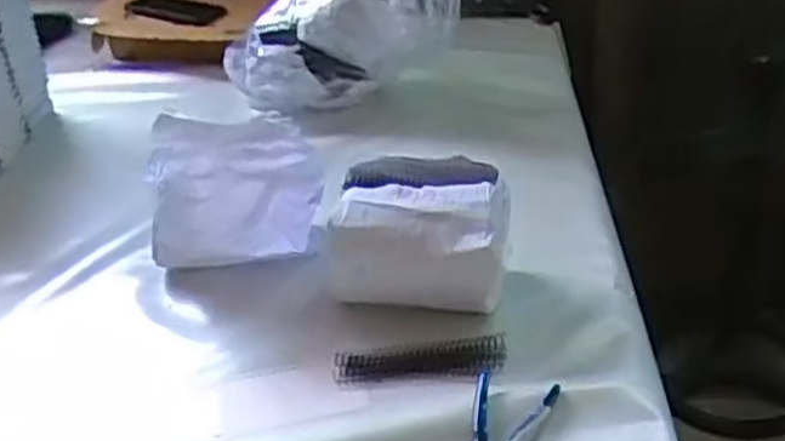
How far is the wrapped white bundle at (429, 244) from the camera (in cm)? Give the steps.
Edge pixels: (325, 234), (508, 234)
Actual size ~ 18.6 cm
Size in pixels = 508 - 325 = 183 px
Focal length ~ 870 px
Distance from the camera = focal length * actual size / size in pixels = 870 * 18.6 / 183 = 88.4 cm
